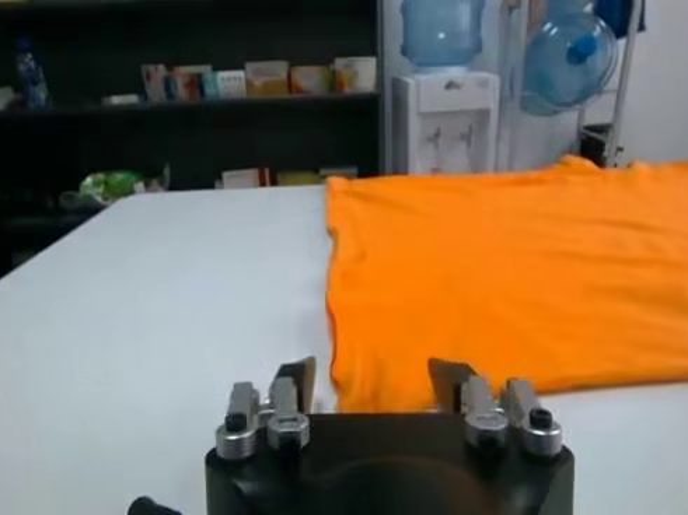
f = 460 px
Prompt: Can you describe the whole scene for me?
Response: A black gripper with metal fittings is at the bottom of the view, facing a white table with a piece of orange fabric spread over its right side. Behind the table are dark shelves holding boxes and other items, along with a water dispenser and a rack with another large water bottle.

Prompt: The spot at pixel (250, 198) — depth (metres)?
Response: 0.60

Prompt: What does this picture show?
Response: It shows a robot gripper in front of a white table with orange cloth laid on it, with dark shelves and a water dispenser in the background.

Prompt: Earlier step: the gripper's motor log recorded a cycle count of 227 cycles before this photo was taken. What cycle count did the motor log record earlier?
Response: 227 cycles.

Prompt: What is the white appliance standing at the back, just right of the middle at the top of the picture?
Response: It is a water dispenser with a large blue bottle on top.

